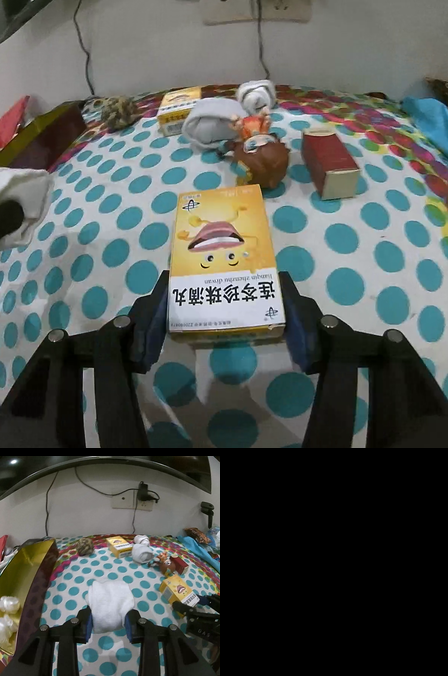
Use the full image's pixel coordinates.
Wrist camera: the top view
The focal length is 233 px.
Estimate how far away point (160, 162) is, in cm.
22.5
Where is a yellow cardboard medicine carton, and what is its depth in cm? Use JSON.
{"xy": [224, 259], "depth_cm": 10.9}
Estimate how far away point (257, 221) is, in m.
0.122
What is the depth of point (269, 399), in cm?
8.6
